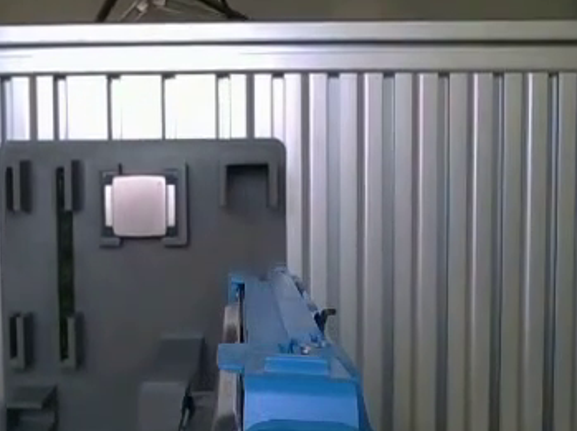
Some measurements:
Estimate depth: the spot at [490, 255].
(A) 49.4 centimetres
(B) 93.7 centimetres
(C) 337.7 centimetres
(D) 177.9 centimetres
(A)
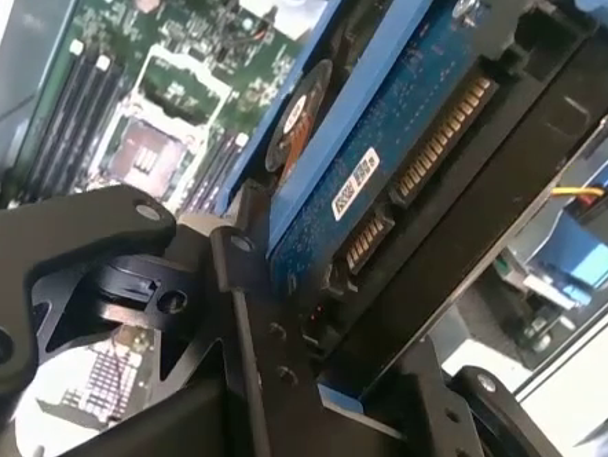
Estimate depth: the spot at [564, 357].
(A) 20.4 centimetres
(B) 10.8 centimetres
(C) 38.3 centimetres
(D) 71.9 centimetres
(C)
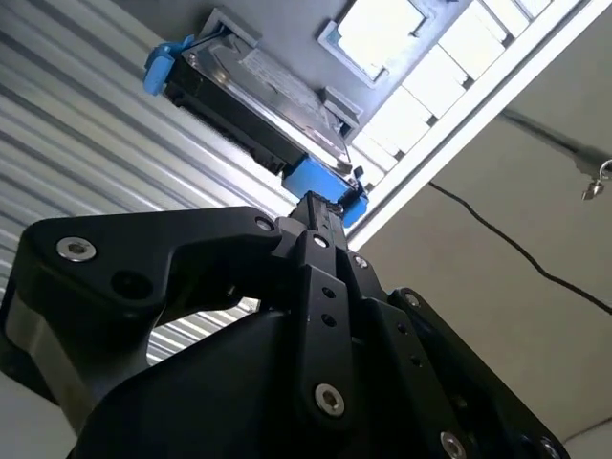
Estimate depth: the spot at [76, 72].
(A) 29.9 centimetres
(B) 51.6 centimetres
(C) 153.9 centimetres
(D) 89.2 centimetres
(A)
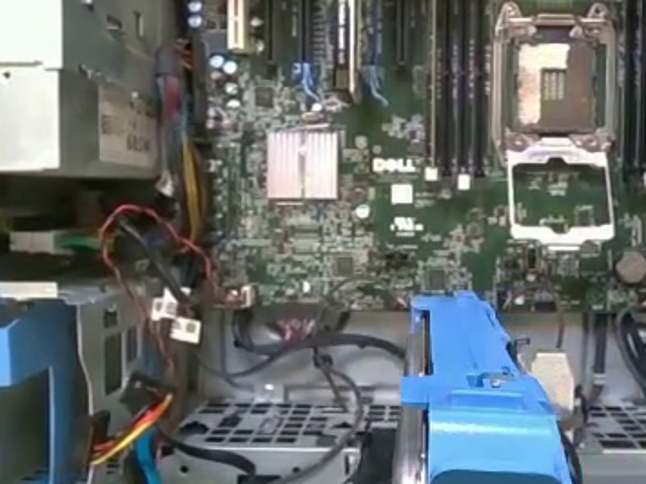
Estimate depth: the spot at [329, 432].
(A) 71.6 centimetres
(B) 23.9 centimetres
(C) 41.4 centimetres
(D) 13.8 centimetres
(C)
